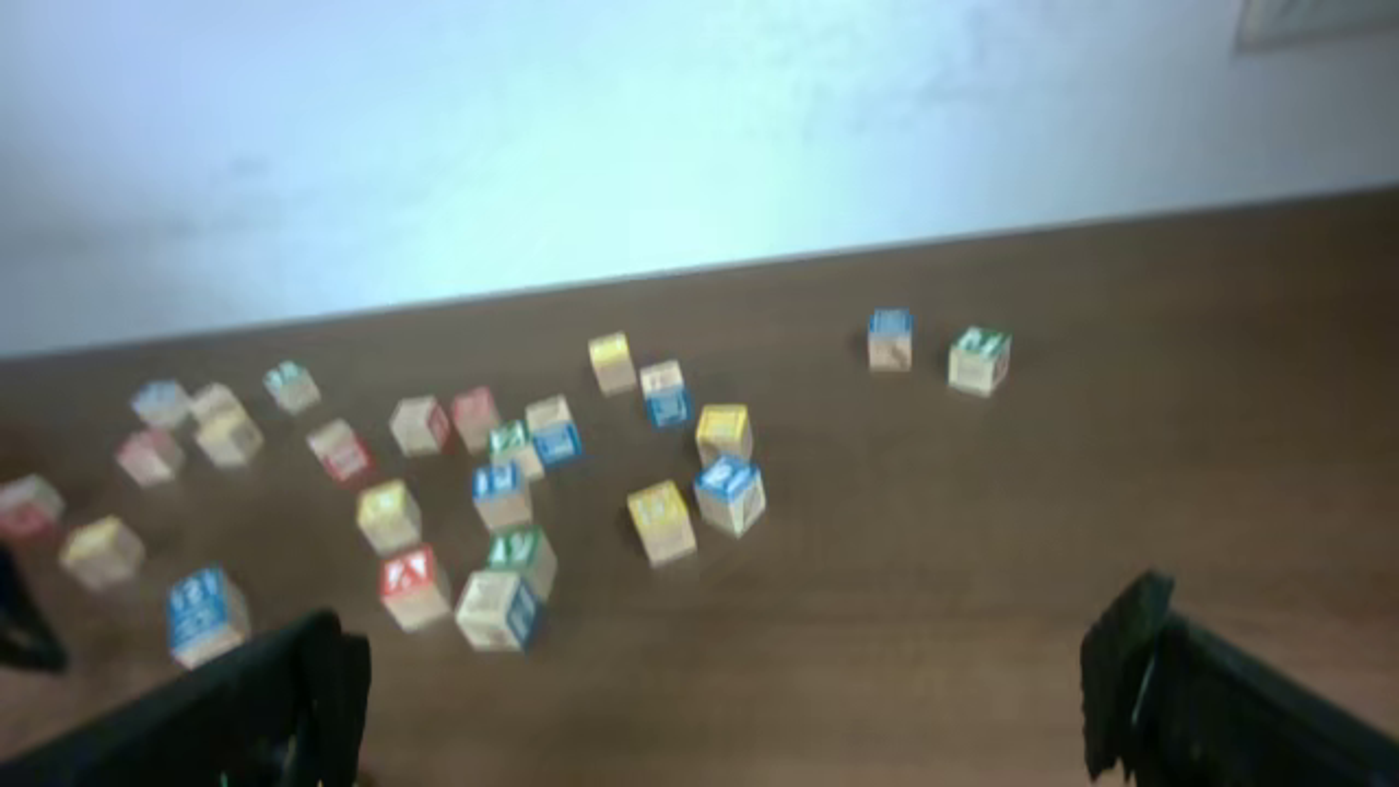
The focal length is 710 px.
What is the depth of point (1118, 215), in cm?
64.3
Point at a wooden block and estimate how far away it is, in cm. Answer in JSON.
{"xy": [103, 549], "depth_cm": 50.2}
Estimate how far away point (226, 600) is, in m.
0.44
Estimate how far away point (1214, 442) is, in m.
0.42
